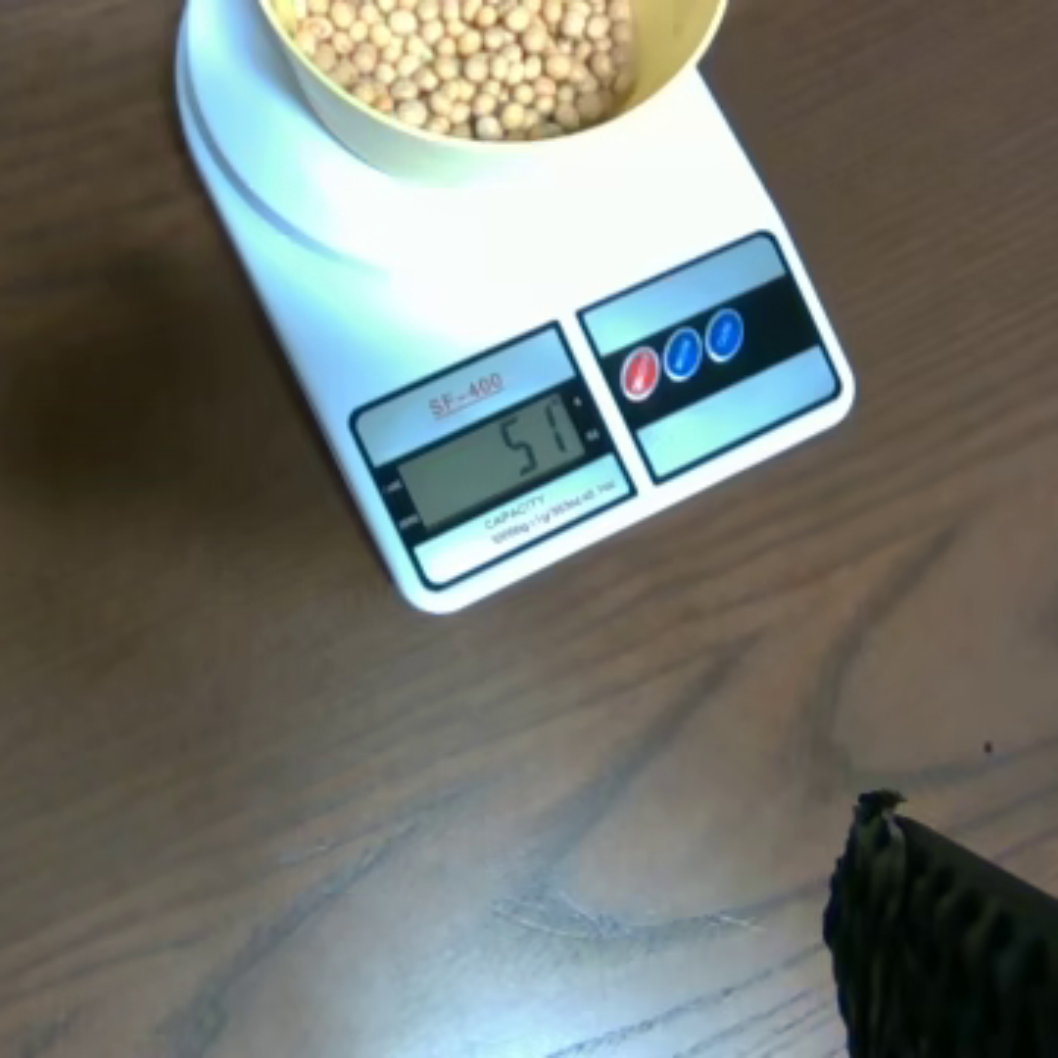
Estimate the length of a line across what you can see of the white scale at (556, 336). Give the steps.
Real size ≈ 15.1 cm
Edges: (273, 329), (722, 117)
Size in pixels = √((722 - 273)² + (329 - 117)²) = 497 px
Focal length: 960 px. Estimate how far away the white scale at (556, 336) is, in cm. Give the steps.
Depth = focal length × real size / size in pixels = 960 × 15.1 / 497 = 29.2 cm
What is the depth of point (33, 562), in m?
0.272
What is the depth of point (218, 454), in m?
0.282
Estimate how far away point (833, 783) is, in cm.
28.0
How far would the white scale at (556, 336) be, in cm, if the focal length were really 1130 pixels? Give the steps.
Depth = focal length × real size / size in pixels = 1130 × 15.1 / 497 = 34.3 cm
